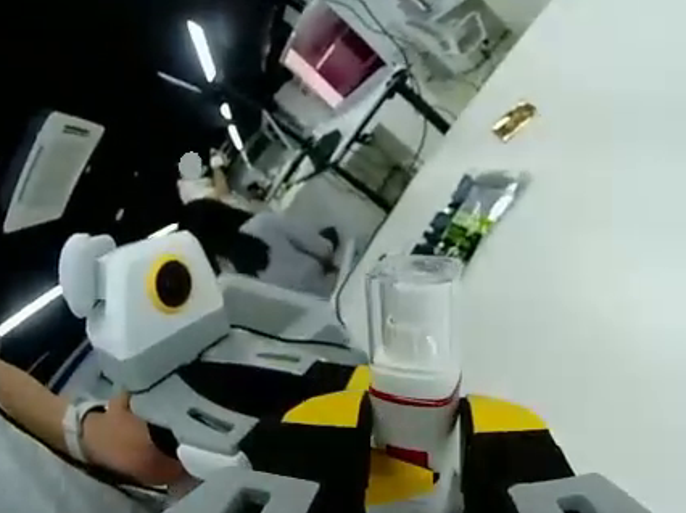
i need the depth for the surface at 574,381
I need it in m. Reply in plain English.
Around 0.151 m.
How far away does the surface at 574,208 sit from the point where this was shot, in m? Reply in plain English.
About 0.219 m from the camera.
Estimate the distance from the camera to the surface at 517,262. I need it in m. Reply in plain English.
Looks like 0.246 m.
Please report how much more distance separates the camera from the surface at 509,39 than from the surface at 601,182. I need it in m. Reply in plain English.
1.926 m behind.
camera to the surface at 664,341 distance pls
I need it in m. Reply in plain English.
Estimated at 0.112 m.
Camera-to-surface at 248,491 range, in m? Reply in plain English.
It's roughly 0.054 m from the lens.
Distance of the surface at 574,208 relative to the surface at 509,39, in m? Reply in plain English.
About 2.833 m, straight-line.
